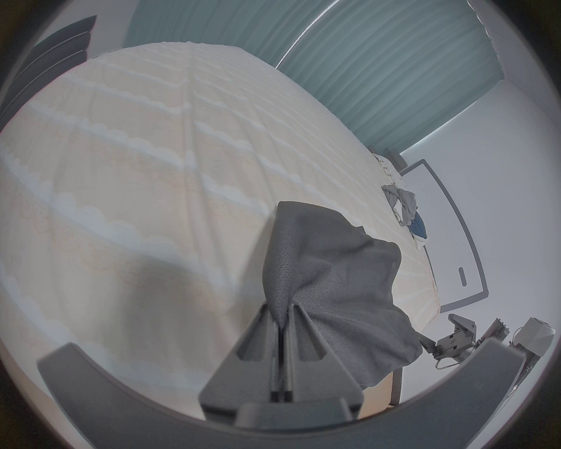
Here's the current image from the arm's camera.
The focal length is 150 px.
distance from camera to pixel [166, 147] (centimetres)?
10.9 cm.
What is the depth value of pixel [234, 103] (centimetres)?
20.7 cm.
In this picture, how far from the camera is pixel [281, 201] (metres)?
0.160 m.
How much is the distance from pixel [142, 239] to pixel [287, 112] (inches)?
15.9 in.
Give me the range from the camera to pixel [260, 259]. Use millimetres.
121 mm.
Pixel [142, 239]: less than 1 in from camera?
No.
